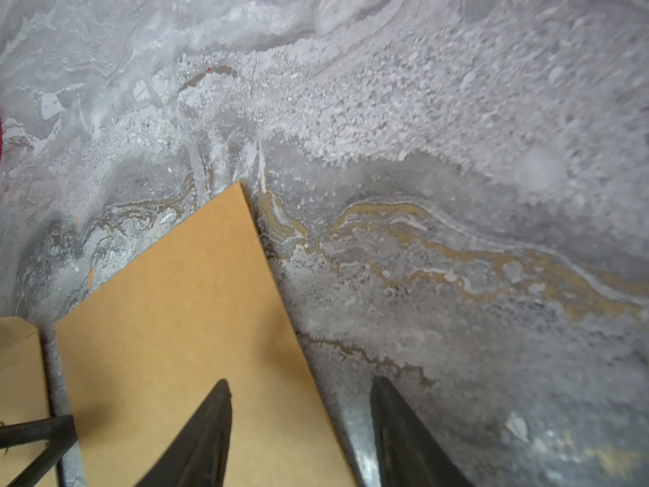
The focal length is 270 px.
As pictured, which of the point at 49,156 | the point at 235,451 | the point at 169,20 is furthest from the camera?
the point at 49,156

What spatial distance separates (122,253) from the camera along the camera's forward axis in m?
0.157

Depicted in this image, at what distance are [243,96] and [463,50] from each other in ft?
0.301

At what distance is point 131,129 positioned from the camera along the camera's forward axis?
158mm

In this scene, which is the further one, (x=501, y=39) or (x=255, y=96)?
(x=255, y=96)

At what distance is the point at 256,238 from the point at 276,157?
0.114 ft

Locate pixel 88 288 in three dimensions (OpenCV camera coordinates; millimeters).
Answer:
(-157, 28, 169)

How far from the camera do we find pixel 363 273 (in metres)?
0.104

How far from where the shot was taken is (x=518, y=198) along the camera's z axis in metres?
0.089

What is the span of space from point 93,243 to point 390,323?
0.191 m

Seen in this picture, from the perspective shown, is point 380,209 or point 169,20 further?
point 169,20

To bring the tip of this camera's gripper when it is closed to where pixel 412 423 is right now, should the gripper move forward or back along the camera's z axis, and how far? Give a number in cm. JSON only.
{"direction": "back", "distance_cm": 2.2}

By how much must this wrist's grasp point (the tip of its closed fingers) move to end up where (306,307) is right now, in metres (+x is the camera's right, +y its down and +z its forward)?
(-0.001, -0.025, 0.016)

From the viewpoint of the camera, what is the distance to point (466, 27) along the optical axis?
0.095 m

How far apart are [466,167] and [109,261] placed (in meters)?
0.197

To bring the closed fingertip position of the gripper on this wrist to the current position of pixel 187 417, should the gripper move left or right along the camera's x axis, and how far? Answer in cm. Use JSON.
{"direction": "left", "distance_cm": 6.0}

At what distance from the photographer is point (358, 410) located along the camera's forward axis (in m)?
0.103

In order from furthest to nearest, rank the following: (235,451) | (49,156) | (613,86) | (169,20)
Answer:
1. (49,156)
2. (169,20)
3. (235,451)
4. (613,86)

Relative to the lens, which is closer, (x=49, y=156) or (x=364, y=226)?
(x=364, y=226)

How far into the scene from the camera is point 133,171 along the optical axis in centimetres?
15.6

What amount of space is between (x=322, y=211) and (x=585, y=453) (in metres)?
0.103

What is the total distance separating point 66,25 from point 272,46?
0.200 metres

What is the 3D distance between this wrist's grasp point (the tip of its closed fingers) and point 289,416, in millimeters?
21

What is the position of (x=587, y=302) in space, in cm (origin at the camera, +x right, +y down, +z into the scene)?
(7.3, 1.5, 8.2)

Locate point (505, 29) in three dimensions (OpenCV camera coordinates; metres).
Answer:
(0.058, -0.064, 0.091)

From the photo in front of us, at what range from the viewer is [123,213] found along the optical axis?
15.8 cm

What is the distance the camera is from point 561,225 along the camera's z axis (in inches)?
3.34
